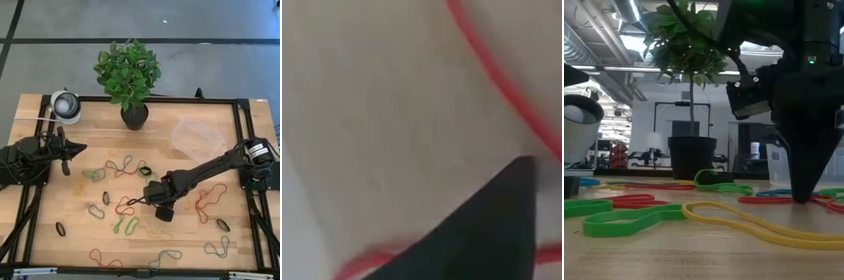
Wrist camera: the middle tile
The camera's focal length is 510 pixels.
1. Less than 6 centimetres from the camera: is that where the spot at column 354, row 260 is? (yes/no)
No.
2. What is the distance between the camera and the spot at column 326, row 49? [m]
0.103 metres, roughly.
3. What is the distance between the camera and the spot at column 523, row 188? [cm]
Around 8.3 centimetres.
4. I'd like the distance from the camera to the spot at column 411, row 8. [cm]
Looks like 9.6 centimetres.
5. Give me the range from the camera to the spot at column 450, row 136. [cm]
10.3 centimetres or so.
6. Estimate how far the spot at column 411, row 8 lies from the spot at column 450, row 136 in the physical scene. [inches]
About 1.0 inches.
